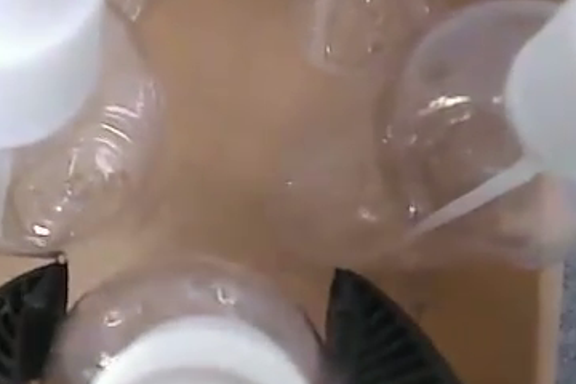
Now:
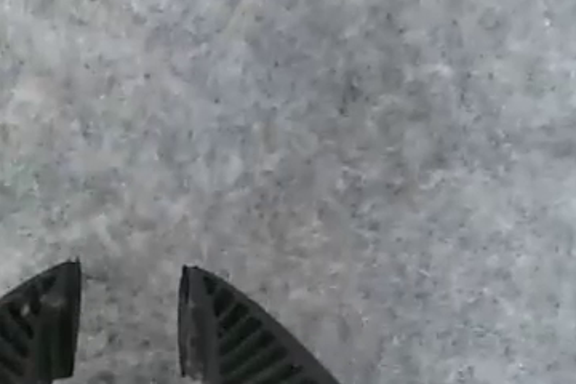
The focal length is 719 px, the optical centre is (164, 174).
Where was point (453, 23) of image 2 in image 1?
out of view
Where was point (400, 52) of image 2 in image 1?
out of view
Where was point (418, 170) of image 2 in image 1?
out of view
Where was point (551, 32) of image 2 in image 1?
out of view
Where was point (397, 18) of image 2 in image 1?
out of view
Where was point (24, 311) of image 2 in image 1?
on the gripper
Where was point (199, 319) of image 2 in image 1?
on the gripper
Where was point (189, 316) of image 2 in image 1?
on the gripper
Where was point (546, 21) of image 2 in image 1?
out of view
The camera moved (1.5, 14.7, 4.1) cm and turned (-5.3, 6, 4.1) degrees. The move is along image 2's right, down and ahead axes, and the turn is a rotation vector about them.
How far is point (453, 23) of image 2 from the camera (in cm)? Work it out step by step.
In image 1: out of view, so can't triangulate
Depth by eye: about 14.9 cm
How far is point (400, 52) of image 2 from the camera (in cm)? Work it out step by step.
In image 1: out of view, so can't triangulate
Depth by eye: about 14.7 cm
